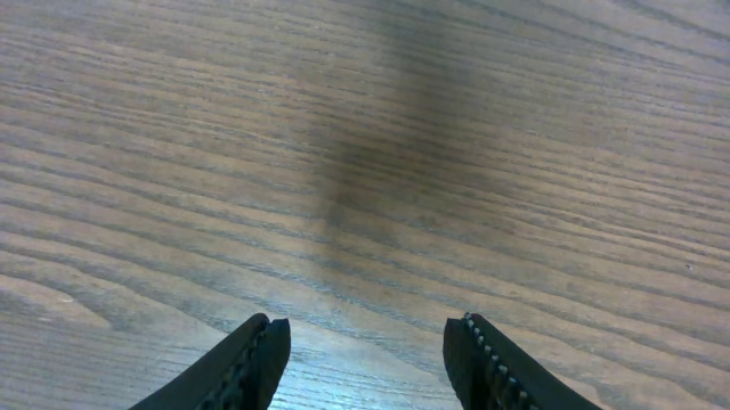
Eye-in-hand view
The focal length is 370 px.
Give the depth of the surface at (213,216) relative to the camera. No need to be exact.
around 185 mm
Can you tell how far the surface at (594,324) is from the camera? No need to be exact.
around 187 mm
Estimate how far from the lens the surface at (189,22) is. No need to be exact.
around 198 mm
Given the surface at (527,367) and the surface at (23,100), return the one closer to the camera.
the surface at (527,367)
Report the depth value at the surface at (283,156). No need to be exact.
around 191 mm
